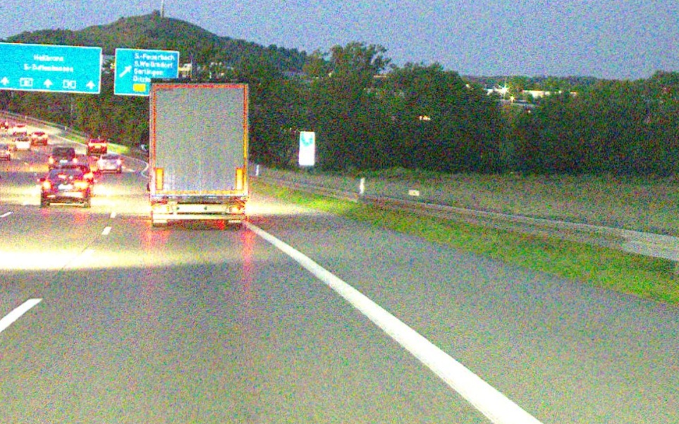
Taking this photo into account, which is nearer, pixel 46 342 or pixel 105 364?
pixel 105 364

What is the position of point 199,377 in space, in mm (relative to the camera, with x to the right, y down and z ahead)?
(-1023, 1208, 17680)

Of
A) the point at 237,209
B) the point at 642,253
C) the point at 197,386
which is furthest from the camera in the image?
the point at 237,209

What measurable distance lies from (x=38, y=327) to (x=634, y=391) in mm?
8003

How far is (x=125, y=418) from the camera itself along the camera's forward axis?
14774mm

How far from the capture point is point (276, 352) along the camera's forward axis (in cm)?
2018

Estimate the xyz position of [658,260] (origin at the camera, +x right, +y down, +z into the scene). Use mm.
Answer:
(4626, 700, 35190)

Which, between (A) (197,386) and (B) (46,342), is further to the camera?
(B) (46,342)

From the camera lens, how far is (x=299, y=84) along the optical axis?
61.3 meters

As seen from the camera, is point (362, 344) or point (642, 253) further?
point (642, 253)

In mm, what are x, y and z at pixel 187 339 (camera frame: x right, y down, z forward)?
(-1353, 1135, 21506)

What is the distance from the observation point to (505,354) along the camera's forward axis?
19870 millimetres

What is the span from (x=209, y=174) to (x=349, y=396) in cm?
4520

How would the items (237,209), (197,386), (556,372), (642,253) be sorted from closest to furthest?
1. (197,386)
2. (556,372)
3. (642,253)
4. (237,209)

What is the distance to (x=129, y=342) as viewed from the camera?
832 inches

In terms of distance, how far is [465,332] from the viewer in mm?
22864

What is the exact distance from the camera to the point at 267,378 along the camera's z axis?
58.1ft

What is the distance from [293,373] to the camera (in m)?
18.0

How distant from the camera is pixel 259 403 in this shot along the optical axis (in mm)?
15755

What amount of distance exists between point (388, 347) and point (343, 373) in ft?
8.55

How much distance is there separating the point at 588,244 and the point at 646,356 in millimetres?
19929

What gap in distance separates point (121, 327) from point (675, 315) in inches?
237

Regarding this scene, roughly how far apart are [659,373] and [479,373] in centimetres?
140
